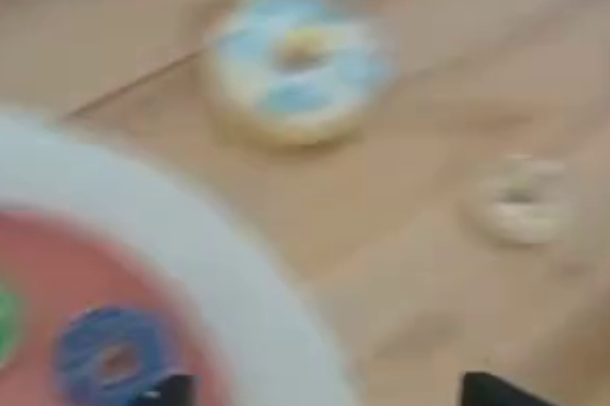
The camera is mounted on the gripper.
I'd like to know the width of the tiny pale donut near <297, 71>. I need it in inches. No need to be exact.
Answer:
3 in
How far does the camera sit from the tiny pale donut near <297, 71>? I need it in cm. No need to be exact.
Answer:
32 cm
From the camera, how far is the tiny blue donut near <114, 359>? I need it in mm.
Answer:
257 mm
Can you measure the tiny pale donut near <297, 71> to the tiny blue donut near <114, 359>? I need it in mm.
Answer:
161 mm
